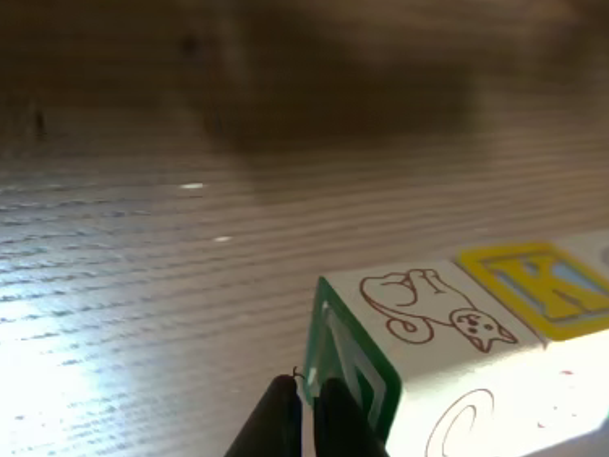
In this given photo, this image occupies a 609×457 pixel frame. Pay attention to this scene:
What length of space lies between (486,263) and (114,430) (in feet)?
0.365

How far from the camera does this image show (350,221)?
0.550ft

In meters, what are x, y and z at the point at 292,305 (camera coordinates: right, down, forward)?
(-0.004, 0.024, 0.167)

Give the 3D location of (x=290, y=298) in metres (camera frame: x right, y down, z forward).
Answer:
(-0.004, 0.022, 0.165)

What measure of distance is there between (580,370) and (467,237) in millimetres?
106

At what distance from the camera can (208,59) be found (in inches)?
5.05

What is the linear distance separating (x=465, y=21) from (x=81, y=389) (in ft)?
0.514

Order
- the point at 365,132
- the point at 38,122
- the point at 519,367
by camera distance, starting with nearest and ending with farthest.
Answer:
the point at 519,367
the point at 38,122
the point at 365,132

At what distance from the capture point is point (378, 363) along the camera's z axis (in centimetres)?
8.4

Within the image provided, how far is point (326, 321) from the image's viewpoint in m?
0.098

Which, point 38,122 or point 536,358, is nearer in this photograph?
point 536,358

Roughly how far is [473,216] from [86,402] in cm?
14.4

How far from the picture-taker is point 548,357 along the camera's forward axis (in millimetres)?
91

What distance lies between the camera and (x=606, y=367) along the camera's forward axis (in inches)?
3.96

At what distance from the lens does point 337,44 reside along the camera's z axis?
0.476ft

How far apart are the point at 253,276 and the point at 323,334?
60mm

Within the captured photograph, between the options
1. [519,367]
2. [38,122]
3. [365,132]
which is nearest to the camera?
[519,367]

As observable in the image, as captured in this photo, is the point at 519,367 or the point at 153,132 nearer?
the point at 519,367

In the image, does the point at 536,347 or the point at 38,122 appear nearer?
the point at 536,347

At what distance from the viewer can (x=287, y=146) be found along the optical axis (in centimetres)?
14.7

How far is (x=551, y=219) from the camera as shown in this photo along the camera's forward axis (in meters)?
0.224

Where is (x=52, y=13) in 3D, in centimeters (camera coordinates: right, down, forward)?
(-5.3, -4.5, 10.9)

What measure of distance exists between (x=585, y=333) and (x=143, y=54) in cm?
10.9
